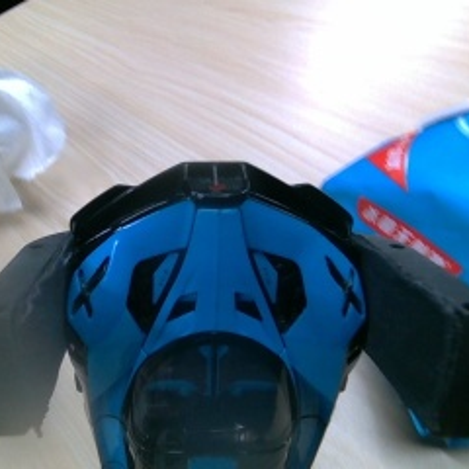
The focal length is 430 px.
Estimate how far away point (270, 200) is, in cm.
7.6
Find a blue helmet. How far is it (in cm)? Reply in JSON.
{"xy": [215, 313], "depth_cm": 7.4}
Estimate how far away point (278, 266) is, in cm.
7.6
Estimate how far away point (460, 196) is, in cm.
15.6
